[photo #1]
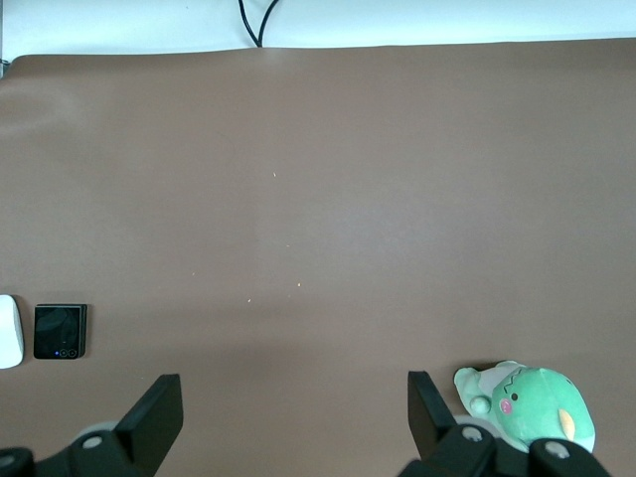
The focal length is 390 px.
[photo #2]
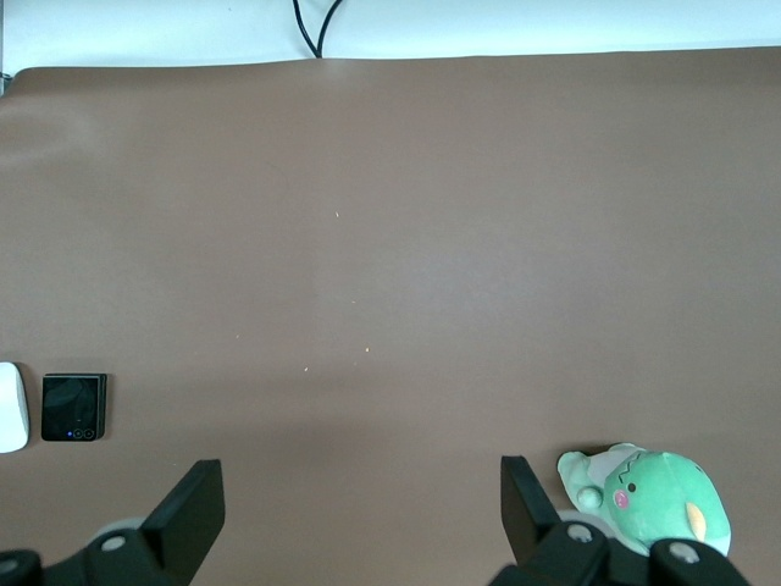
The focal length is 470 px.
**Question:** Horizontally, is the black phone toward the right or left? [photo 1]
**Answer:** left

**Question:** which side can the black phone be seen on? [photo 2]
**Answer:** left

